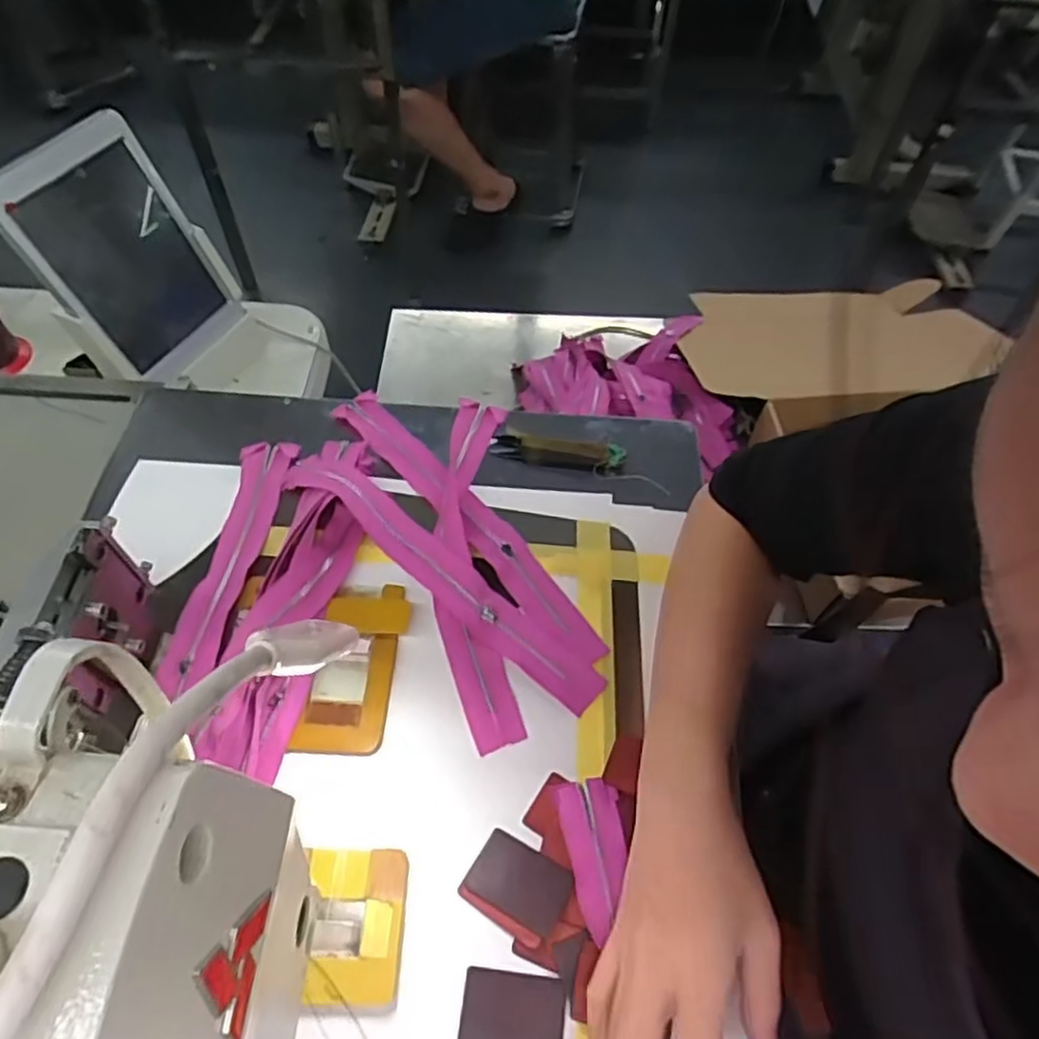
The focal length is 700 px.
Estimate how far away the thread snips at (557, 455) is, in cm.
55.4
